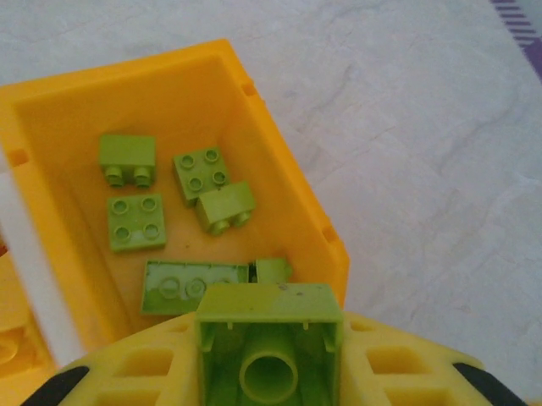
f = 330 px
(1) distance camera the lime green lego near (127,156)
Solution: 19.5 cm
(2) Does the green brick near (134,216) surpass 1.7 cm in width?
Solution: yep
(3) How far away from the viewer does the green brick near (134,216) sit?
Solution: 19.7 cm
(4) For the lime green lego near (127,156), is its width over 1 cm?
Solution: yep
